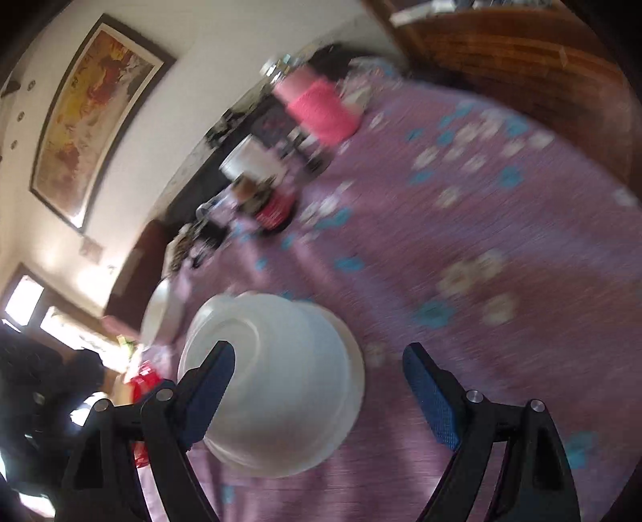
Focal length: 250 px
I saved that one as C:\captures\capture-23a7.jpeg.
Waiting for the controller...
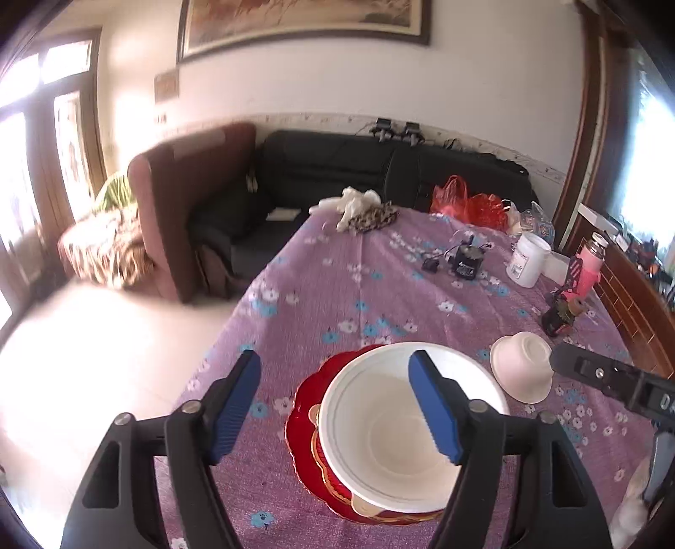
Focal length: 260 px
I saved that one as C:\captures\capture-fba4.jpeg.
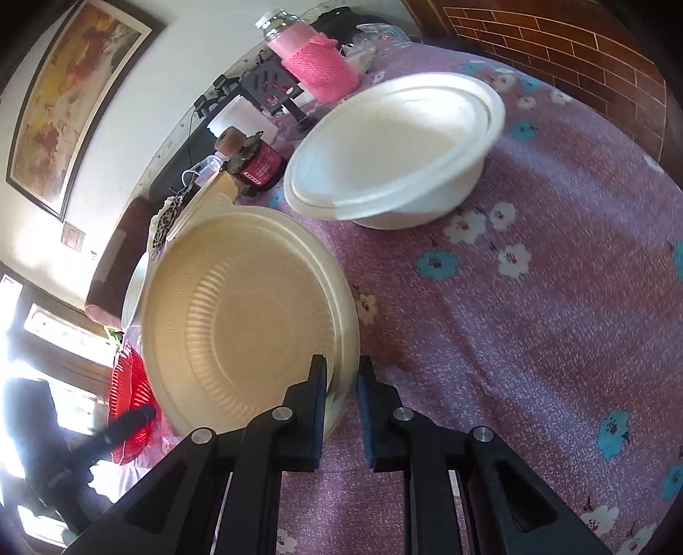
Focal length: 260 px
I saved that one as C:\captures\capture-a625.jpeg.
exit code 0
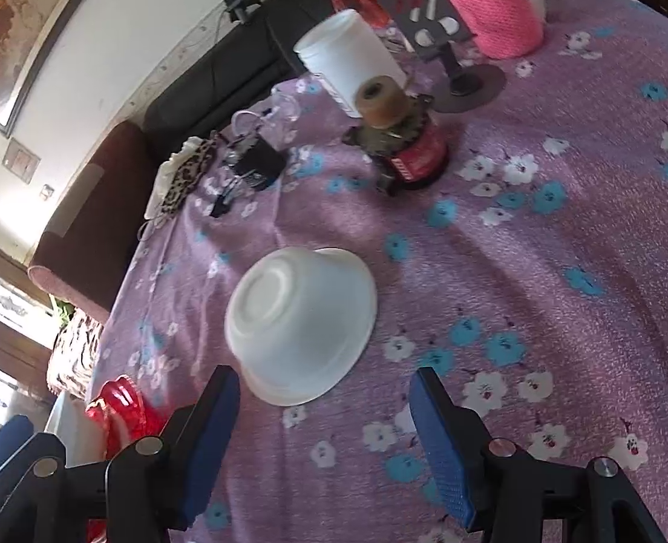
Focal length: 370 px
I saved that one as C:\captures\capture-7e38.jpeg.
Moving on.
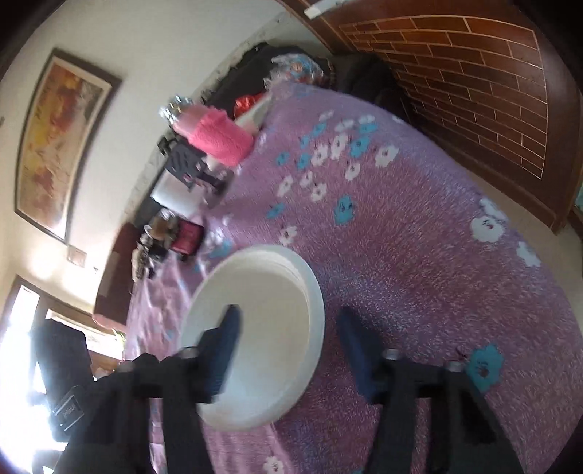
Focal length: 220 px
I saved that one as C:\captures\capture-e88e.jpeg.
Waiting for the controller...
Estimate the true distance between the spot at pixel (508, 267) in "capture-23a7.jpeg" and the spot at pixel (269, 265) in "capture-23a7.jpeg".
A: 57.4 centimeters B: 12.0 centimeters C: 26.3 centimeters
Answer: C
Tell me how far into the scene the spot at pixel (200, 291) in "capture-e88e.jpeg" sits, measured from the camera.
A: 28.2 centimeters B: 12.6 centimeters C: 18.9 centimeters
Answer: C
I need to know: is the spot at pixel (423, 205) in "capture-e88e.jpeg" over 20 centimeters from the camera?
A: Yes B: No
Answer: B
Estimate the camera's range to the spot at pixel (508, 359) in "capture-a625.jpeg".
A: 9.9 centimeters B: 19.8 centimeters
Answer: A
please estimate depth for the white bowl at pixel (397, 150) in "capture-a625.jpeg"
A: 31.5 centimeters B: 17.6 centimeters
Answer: B
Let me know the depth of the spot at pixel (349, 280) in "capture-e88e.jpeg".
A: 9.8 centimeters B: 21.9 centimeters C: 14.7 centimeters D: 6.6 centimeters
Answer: C
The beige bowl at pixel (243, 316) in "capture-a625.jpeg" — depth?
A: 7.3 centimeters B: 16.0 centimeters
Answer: B
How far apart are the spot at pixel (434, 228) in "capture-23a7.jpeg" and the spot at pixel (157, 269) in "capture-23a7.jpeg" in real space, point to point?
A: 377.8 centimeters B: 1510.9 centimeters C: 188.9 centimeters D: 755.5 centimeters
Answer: C
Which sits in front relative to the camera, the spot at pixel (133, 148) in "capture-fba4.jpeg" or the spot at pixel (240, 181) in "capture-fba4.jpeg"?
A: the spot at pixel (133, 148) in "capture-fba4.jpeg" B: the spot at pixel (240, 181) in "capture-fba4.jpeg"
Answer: B
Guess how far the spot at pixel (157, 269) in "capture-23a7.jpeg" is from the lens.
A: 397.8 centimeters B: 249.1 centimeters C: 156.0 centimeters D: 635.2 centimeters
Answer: C
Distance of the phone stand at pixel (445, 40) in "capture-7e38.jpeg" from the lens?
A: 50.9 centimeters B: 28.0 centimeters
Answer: B
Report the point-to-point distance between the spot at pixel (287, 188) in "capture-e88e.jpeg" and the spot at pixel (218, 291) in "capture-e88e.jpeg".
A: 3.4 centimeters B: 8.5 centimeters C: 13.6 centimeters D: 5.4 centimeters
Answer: C
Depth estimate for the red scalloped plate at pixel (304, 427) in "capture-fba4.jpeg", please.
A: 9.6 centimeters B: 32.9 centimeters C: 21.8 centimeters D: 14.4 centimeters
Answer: C
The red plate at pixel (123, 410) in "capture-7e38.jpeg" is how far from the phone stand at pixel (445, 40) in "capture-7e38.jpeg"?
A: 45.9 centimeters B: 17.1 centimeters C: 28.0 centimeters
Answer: A
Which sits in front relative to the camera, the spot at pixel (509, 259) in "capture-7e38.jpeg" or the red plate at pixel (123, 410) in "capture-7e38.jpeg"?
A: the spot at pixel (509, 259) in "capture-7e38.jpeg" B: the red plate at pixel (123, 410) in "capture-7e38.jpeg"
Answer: A
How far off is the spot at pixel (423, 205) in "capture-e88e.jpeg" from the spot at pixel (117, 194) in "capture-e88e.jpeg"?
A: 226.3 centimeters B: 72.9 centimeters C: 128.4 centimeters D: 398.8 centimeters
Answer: A
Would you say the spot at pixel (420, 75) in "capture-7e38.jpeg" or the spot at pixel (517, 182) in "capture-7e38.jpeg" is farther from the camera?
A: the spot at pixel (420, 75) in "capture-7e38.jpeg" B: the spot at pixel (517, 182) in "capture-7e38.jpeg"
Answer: A
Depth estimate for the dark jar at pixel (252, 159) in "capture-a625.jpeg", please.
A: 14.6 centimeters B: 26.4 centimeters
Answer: B
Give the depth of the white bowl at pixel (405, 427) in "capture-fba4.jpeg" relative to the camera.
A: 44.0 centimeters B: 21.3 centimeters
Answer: B
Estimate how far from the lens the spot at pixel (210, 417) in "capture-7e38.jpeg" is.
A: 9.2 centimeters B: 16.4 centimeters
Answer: A
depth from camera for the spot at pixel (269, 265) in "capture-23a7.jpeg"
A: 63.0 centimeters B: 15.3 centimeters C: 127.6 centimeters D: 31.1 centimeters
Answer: D
